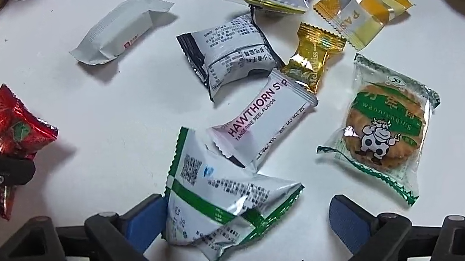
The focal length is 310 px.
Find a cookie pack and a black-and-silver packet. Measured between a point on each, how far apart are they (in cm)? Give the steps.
Cookie pack: at (384, 122), depth ≈ 16.6 cm
Black-and-silver packet: at (231, 56), depth ≈ 18.4 cm
Offset in the image plane ≈ 9.7 cm
Depth offset = 18.4 − 16.6 = 1.8 cm
Distance = √(offset in the image plane² + depth offset²) = √(9.7² + 1.8²) = 9.9 cm
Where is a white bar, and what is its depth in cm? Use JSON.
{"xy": [119, 31], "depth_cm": 20.1}
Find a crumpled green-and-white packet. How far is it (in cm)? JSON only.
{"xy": [227, 196], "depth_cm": 13.5}
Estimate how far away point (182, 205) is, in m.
0.142
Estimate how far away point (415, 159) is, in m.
0.161
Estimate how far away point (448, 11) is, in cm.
23.6
